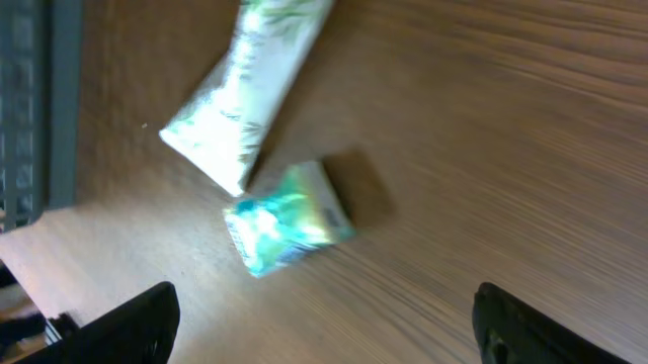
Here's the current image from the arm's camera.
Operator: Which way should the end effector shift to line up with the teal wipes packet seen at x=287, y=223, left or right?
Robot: Left!
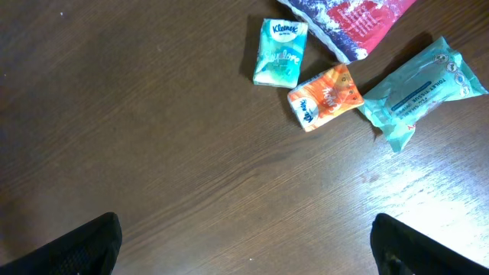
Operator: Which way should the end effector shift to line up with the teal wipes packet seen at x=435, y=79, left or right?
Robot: Right!
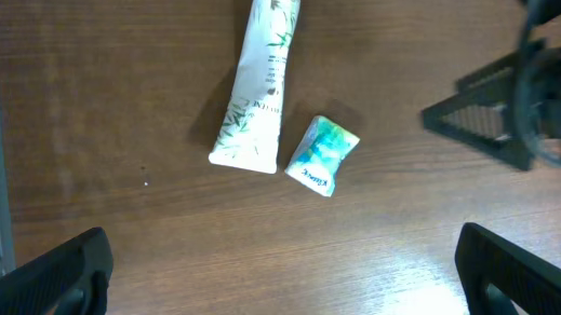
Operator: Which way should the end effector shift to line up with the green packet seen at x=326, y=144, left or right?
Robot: Right!
